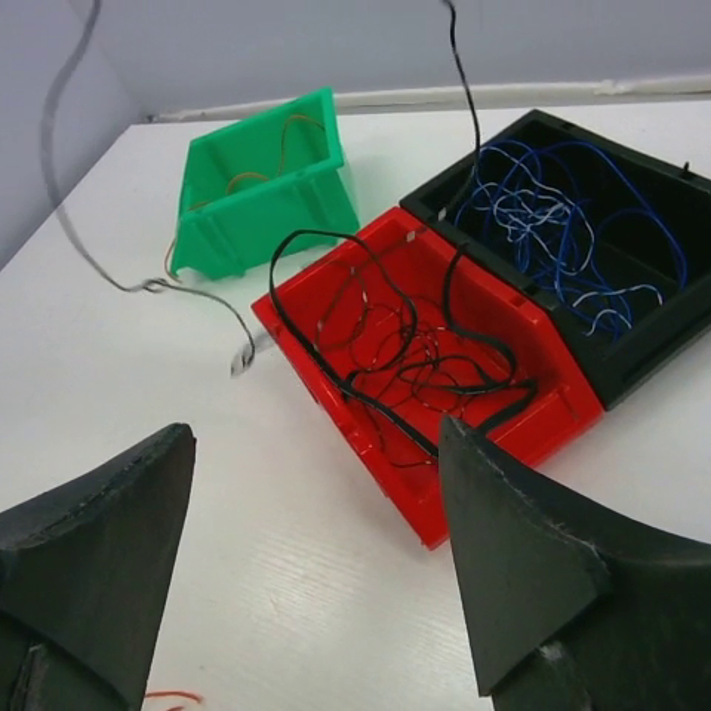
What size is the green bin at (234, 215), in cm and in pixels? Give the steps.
Real size ≈ 14.3 cm
Edges: (178, 220), (343, 158)
Apparent size = √((343 - 178)² + (220 - 158)²) = 176 px
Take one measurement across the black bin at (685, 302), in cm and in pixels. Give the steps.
Real size ≈ 18.2 cm
Edges: (498, 134), (700, 334)
Apparent size = √((700 - 498)² + (334 - 134)²) = 284 px
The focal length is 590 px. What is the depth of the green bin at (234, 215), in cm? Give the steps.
Depth = focal length · real size / apparent size = 590 · 14.3 / 176 = 47.9 cm
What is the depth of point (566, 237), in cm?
38.9
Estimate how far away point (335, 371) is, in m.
0.41
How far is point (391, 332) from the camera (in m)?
0.40
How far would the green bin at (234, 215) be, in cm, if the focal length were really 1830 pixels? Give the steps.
Depth = focal length · real size / apparent size = 1830 · 14.3 / 176 = 148.7 cm
